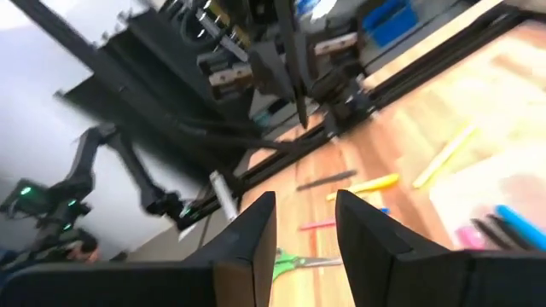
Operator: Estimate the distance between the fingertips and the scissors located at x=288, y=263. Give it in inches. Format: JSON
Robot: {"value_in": 16.0}
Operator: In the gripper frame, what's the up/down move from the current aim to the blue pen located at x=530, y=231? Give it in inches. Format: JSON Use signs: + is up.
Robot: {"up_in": -4.6}
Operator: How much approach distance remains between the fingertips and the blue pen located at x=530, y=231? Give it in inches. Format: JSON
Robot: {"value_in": 5.3}
